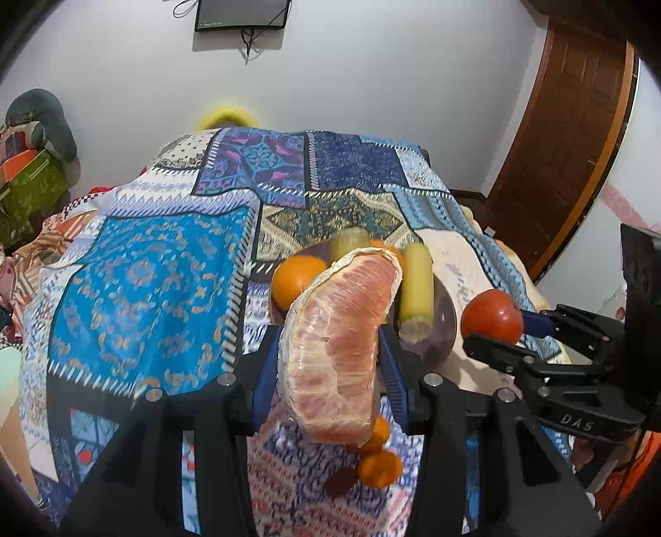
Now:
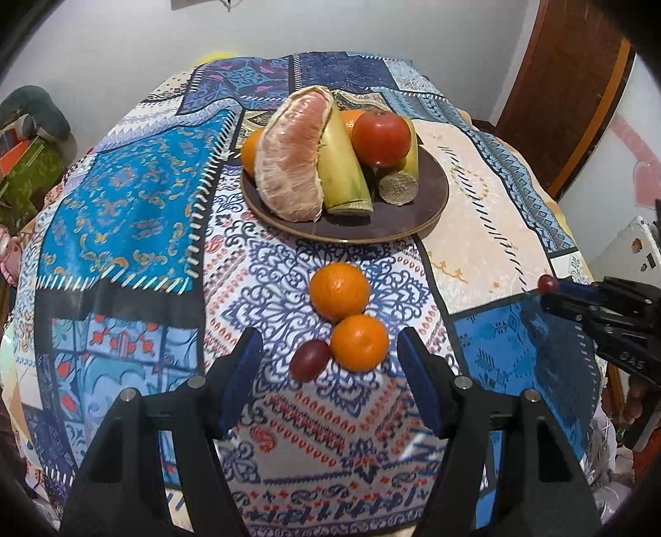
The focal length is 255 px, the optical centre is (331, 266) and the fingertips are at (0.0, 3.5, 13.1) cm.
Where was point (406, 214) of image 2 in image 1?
[420, 354]
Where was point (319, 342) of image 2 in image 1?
[348, 470]
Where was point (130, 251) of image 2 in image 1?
[161, 371]
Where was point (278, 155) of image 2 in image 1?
[324, 328]
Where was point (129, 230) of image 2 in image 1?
[158, 348]
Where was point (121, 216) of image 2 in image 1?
[142, 322]
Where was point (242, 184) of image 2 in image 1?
[271, 315]
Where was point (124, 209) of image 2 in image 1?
[146, 315]
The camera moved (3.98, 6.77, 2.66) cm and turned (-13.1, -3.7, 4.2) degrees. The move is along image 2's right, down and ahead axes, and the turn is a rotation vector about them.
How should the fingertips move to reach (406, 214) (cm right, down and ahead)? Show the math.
Match in image 1: (420, 354)
Lens distortion: too large to triangulate
Depth ≈ 20.1 cm
Right of the camera ≈ 6.2 cm
Down from the camera ≈ -4.3 cm
Offset = (right, down, depth) - fingertips = (6.2, -4.3, 20.1) - (0.0, 3.5, 13.1) = (6.2, -7.8, 7.0) cm
If I closed now, would that point be between the fingertips? no
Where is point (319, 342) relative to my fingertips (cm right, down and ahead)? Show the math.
Match in image 1: (348, 470)
Lens distortion: too large to triangulate
Depth ≈ 14.3 cm
Right of the camera = (x - centre x) · depth / focal length = (319 - 331) · 14.3 / 255 = -0.7 cm
Down from the camera = (y - centre y) · depth / focal length = (342 - 266) · 14.3 / 255 = 4.3 cm
Offset = (right, down, depth) - fingertips = (-0.7, 4.3, 14.3) - (0.0, 3.5, 13.1) = (-0.7, 0.8, 1.2) cm
If I closed now, would that point be between the fingertips? maybe
